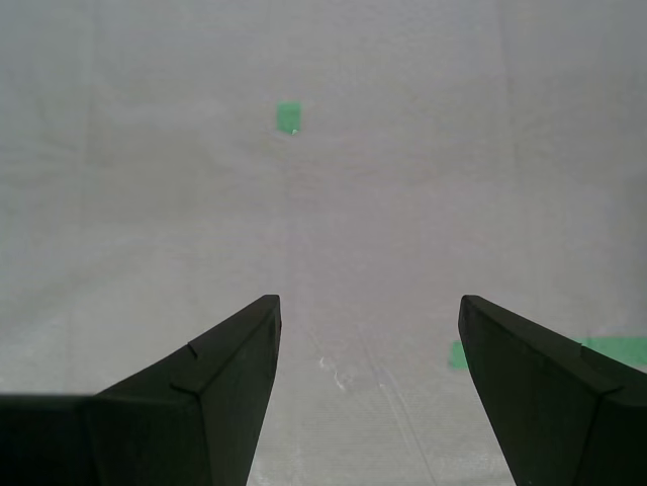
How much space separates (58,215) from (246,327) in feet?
1.014

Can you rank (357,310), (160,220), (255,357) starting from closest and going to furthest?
(255,357) → (357,310) → (160,220)

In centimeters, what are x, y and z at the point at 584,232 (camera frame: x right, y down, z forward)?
(18.2, -1.1, 28.2)

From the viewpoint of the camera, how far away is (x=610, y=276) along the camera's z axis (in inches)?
10.86

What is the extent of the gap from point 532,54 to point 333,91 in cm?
16.0

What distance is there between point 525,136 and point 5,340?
42.2 centimetres

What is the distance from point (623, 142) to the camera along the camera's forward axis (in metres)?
0.292

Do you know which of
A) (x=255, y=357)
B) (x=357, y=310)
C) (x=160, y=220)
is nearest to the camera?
(x=255, y=357)

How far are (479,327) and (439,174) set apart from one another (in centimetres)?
22.3

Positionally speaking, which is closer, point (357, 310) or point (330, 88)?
point (357, 310)

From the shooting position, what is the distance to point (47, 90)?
1.100 ft

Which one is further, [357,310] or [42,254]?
[42,254]

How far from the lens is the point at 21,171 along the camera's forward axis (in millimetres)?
322

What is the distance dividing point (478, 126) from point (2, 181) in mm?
385

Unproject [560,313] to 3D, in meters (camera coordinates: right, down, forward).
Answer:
(0.159, 0.046, 0.274)

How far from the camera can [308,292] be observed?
28.8 centimetres

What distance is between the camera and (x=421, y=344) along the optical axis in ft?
0.907

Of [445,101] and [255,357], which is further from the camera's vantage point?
[445,101]

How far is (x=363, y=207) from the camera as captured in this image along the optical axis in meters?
0.297

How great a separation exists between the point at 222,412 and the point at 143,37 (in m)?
0.372

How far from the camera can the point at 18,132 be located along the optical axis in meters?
0.330

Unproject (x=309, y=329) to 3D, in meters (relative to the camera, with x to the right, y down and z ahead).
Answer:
(-0.016, 0.059, 0.283)

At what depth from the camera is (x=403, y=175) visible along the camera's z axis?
0.299m
